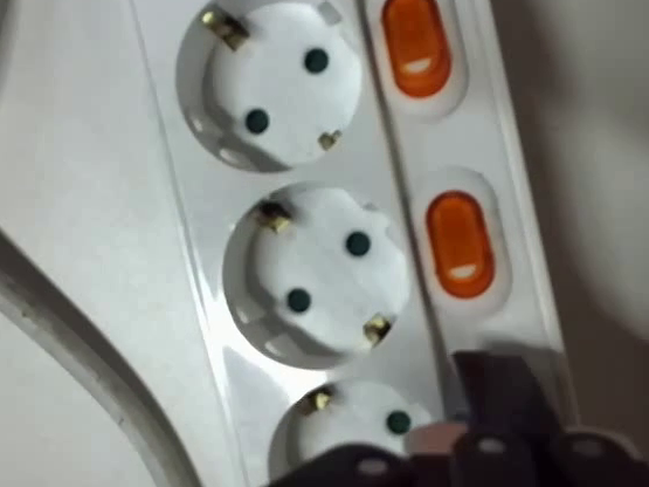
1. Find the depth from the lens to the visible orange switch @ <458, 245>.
I'd say 17.9 cm.
